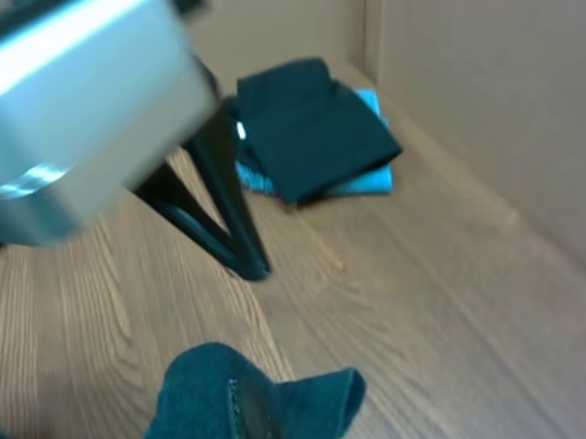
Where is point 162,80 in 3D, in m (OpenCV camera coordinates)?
(-0.021, -0.023, 0.078)

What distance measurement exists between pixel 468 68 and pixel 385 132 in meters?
0.14

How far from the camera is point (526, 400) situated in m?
0.52

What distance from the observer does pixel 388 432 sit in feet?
1.63

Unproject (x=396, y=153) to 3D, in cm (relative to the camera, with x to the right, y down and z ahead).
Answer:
(13.6, -8.9, 68.6)

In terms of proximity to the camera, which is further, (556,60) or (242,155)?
(242,155)

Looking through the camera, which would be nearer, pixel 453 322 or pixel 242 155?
pixel 453 322

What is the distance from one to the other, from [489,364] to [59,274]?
55.1 centimetres

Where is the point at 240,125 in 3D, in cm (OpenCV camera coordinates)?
(-8.2, -14.5, 74.4)

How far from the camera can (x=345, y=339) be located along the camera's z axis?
569 millimetres

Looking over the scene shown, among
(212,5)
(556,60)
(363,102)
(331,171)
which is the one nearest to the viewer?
(556,60)

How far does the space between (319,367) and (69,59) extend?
520mm

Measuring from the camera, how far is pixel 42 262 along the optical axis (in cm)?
66.8

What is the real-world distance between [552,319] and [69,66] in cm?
61.8

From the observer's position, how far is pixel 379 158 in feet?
2.23

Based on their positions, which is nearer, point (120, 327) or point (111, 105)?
point (111, 105)

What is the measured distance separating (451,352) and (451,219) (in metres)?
0.20

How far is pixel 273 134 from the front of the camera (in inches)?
28.25

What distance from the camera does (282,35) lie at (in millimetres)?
911

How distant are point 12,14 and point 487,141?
72.0cm

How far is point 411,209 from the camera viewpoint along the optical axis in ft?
2.32

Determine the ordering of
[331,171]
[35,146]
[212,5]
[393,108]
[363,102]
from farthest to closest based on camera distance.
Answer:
[393,108]
[212,5]
[363,102]
[331,171]
[35,146]

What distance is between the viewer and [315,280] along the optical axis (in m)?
0.63
